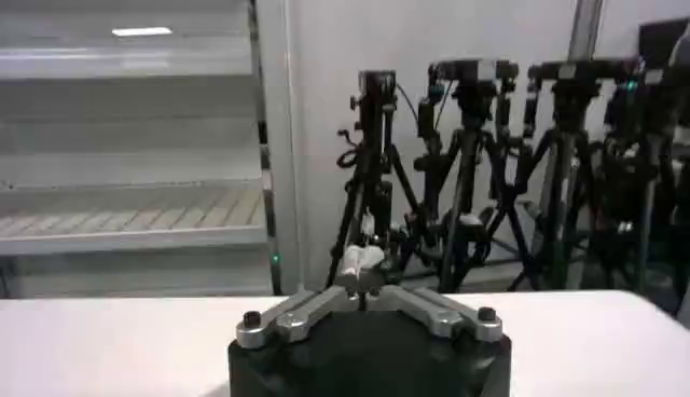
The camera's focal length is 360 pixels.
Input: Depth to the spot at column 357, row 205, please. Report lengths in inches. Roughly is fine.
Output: Approximately 35 in.
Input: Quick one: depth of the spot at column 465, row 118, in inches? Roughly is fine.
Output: Maybe 37 in.
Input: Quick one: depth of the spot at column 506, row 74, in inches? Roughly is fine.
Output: It's about 37 in away.
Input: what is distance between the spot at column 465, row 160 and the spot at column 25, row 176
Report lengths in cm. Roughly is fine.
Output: I'd say 132 cm.
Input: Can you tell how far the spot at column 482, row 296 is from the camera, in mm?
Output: Close to 435 mm.
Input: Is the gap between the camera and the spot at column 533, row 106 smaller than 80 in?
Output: Yes.
